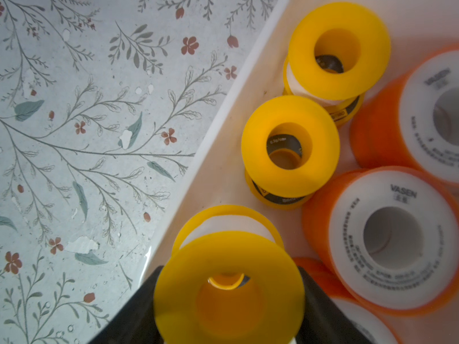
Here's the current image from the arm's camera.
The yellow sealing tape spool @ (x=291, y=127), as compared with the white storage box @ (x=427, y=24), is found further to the left in the image.
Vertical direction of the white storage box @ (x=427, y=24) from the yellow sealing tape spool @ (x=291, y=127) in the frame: up
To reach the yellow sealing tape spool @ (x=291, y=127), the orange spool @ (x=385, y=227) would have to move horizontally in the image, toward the left.
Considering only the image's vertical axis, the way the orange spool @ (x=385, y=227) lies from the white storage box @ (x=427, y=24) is down.
